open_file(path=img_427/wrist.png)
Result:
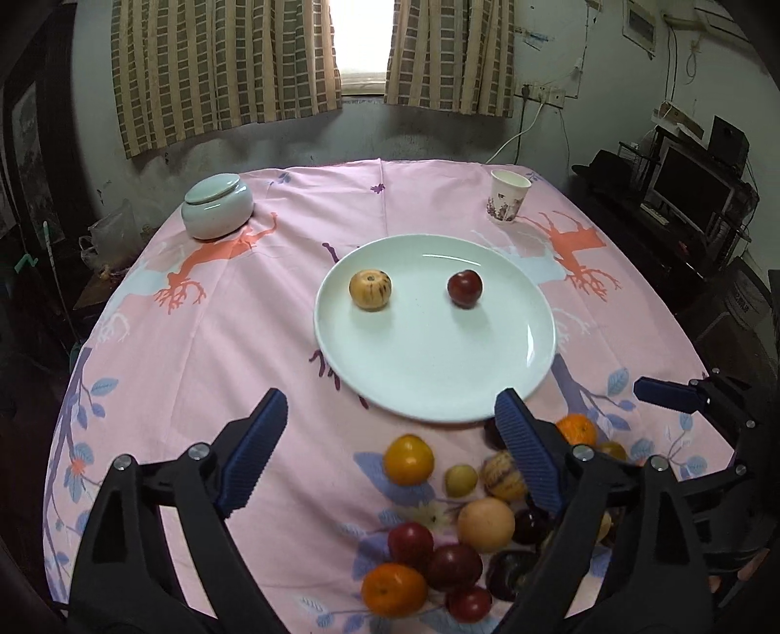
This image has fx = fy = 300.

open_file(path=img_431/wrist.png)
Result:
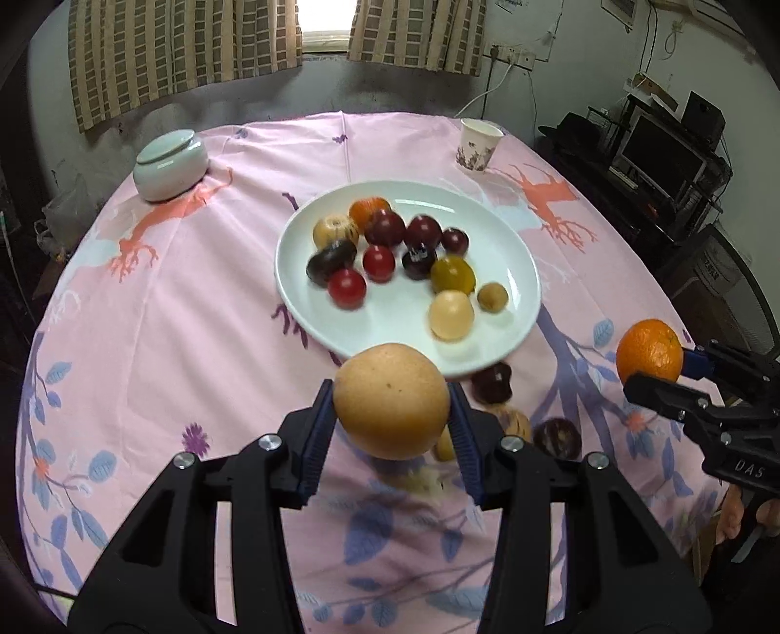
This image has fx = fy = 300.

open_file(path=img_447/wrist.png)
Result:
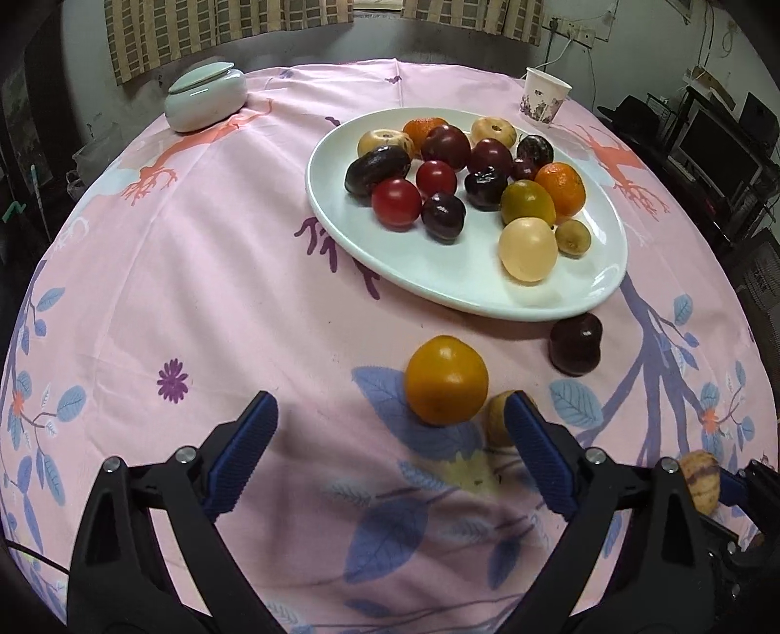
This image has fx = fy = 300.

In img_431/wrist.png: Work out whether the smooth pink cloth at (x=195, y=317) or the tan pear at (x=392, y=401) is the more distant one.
smooth pink cloth

